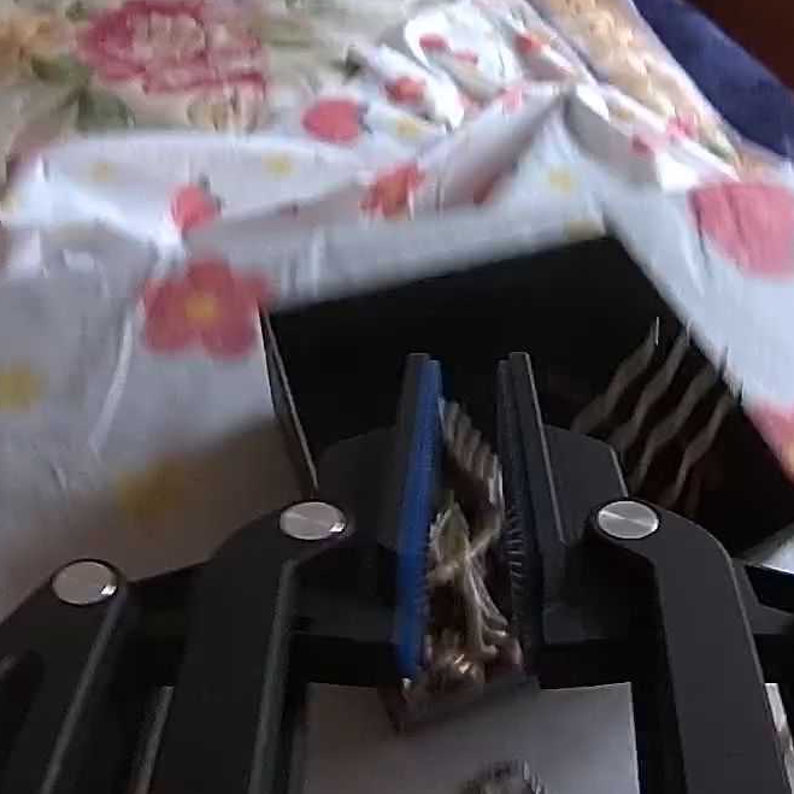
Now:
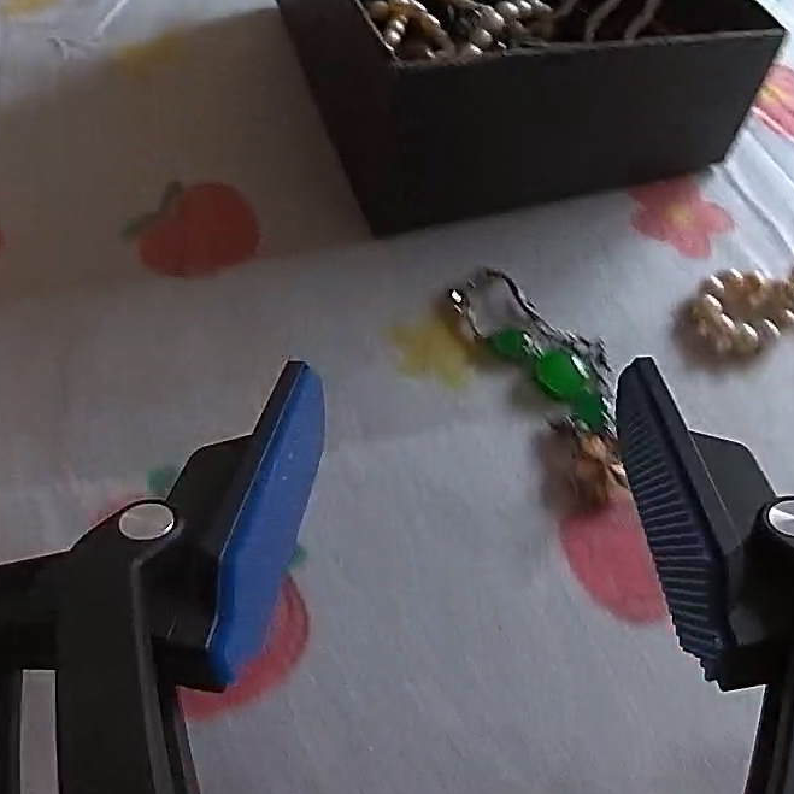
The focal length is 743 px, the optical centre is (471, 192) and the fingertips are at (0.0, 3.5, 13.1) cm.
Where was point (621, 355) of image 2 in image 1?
out of view
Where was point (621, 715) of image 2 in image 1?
out of view
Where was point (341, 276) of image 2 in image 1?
[370, 777]
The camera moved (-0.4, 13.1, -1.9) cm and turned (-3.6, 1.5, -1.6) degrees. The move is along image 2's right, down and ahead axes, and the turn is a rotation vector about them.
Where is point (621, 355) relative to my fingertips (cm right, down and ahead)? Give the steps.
In image 1: out of view, so can't triangulate
Estimated depth ≈ 18.4 cm
Right of the camera ≈ 3.8 cm
Down from the camera ≈ 4.2 cm
From the fingertips = (right, down, depth) - fingertips = (3.8, 4.2, 18.4) - (0.0, 3.5, 13.1) = (3.8, 0.7, 5.3) cm
Between the fingers? no
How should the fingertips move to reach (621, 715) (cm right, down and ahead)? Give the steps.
In image 1: out of view, so can't triangulate
Estimated depth ≈ 11.8 cm
Right of the camera ≈ 2.9 cm
Down from the camera ≈ 10.3 cm
From the fingertips = (right, down, depth) - fingertips = (2.9, 10.3, 11.8) - (0.0, 3.5, 13.1) = (2.9, 6.8, -1.3) cm
Between the fingers? no
